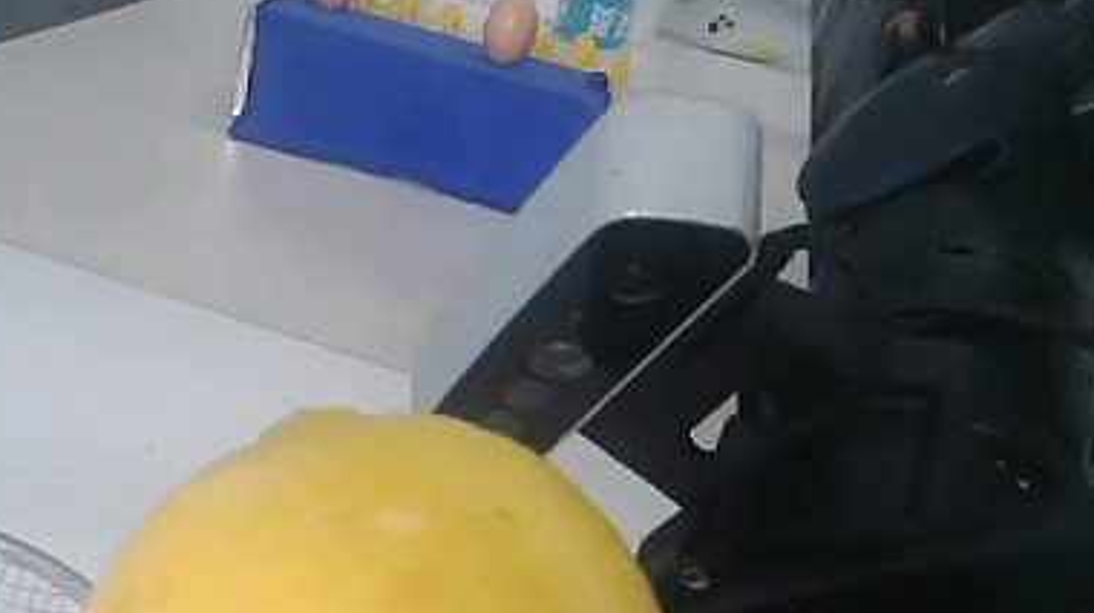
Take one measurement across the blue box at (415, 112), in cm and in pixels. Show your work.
True size: about 11.2 cm
Edges: (399, 177), (437, 32)
Size in pixels = sqrt((437 - 399)^2 + (177 - 32)^2) = 150 px
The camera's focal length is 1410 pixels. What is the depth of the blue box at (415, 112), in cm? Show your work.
Distance = focal length * true size / size in pixels = 1410 * 11.2 / 150 = 105.3 cm
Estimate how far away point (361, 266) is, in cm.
92.2
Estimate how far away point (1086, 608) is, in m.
0.178
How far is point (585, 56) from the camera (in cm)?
126.3
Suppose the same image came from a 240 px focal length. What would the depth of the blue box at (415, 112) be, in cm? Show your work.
Distance = focal length * true size / size in pixels = 240 * 11.2 / 150 = 17.9 cm
